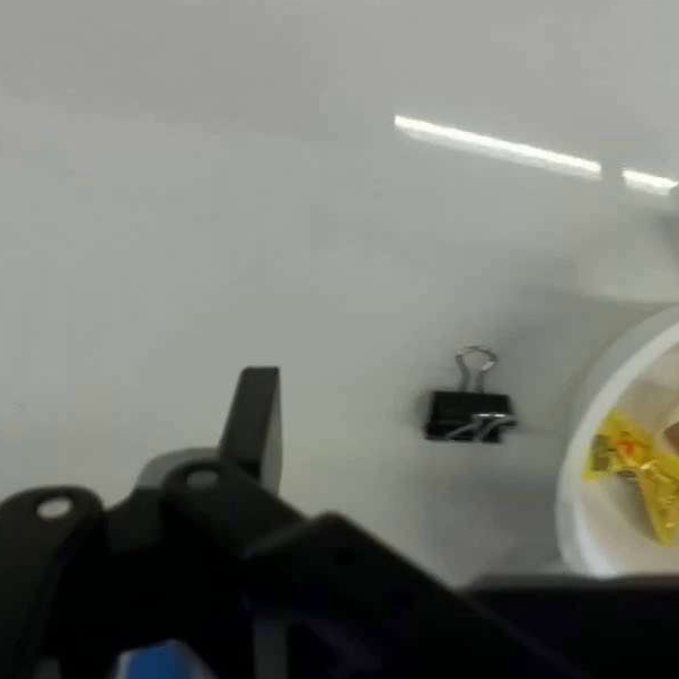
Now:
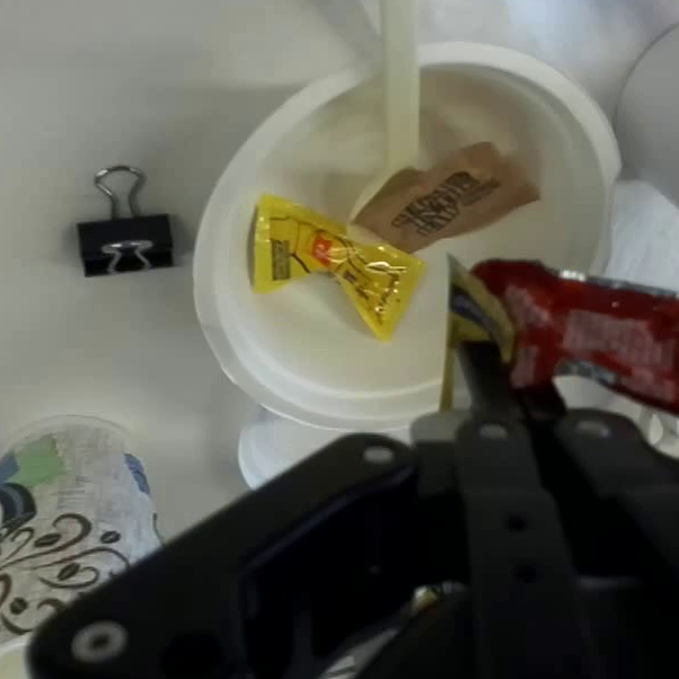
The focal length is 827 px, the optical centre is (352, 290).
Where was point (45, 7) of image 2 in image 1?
[472, 212]
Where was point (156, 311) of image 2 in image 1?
[473, 481]
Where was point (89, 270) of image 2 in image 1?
[429, 433]
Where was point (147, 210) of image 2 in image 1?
[489, 388]
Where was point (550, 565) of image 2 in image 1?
on the gripper
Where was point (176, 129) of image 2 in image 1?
[534, 324]
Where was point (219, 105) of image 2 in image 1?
[573, 310]
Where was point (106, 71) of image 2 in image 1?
[498, 268]
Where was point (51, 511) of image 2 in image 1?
hidden
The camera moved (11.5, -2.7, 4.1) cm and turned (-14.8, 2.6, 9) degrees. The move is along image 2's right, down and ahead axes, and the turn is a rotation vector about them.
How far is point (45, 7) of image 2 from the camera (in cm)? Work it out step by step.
Match in image 1: (472, 212)
Lens distortion: small
With the camera's turn undone = (472, 212) rotated by (14.8, -2.6, -9) degrees = (408, -29)
Shift in x = 408 - 45 = 363 px
Pixels from centre = 408 - 352 = 56 px
Depth = (focal length * move right - pixels from centre * move ahead) / shift = (827 * 11.5 - 56 * 4.1) / 363 = (9510.5 - 229.6) / 363 = 9280.9 / 363 = 25.6 cm
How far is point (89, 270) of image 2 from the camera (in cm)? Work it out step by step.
Match in image 1: (429, 433)
Lens distortion: small
With the camera's turn undone = (429, 433) rotated by (14.8, -2.6, -9) degrees = (395, 208)
Shift in x = 395 - 89 = 306 px
Pixels from centre = 395 - 352 = 43 px
Depth = (focal length * move right - pixels from centre * move ahead) / shift = (827 * 11.5 - 43 * 4.1) / 306 = (9510.5 - 176.3) / 306 = 9334.2 / 306 = 30.5 cm
